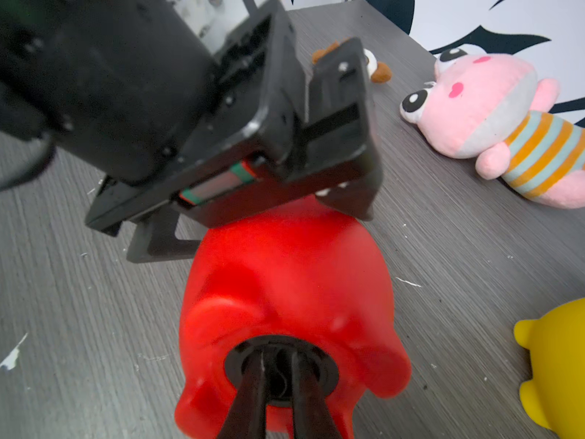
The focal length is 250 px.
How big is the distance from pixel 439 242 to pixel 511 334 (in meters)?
0.089

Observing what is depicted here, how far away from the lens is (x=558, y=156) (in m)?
0.250

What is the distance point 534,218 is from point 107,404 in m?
0.428

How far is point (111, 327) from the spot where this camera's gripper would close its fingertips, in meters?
0.145

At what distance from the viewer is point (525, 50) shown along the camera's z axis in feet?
1.225

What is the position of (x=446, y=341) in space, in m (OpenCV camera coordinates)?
(0.125, 0.093, 0.201)

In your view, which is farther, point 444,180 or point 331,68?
point 444,180

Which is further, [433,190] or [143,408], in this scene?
[433,190]

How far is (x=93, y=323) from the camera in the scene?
167 mm

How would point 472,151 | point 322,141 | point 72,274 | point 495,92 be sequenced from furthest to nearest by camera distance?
1. point 472,151
2. point 495,92
3. point 72,274
4. point 322,141

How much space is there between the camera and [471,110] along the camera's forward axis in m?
0.257

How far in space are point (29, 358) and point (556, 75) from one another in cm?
64.1

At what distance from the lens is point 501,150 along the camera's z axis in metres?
0.264

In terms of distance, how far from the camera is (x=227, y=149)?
0.203 ft

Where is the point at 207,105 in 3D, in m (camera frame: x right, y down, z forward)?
(-0.026, -0.032, 0.074)

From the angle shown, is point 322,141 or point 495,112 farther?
point 495,112

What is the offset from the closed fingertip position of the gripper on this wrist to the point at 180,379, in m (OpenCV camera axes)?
(-0.073, 0.047, 0.065)

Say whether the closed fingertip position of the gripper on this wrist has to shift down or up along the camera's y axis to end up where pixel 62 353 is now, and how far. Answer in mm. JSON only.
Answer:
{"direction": "down", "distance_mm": 30}

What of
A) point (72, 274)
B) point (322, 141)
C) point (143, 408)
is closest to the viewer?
point (322, 141)

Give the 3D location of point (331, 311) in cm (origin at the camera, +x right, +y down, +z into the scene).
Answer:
(1.2, 2.7, 7.9)

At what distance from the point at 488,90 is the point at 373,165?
273 millimetres

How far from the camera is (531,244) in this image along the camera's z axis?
0.266 metres

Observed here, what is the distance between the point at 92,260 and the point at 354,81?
215 mm

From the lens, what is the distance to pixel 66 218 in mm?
197

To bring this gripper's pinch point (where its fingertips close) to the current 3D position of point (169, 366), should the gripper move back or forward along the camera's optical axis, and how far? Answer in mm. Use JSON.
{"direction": "forward", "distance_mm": 68}

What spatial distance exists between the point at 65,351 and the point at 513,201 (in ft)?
1.450

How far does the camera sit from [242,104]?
6.5cm
